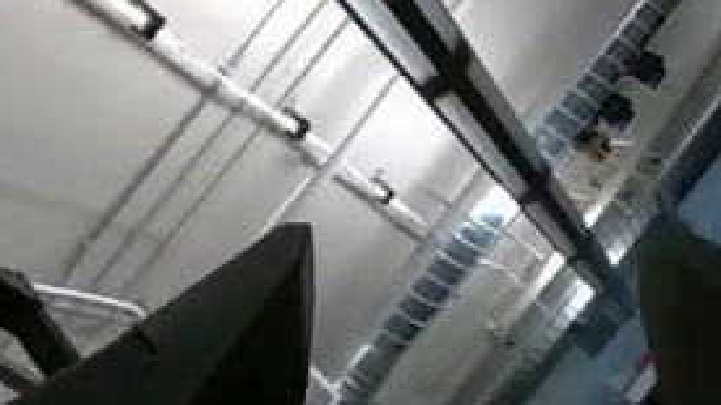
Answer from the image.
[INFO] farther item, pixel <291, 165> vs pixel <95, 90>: pixel <291, 165>
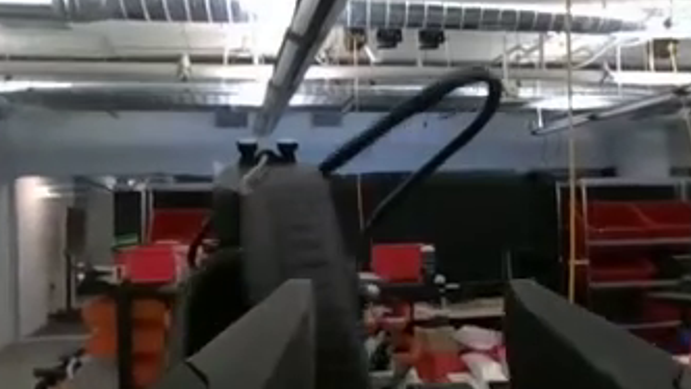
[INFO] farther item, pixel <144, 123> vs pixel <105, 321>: pixel <144, 123>
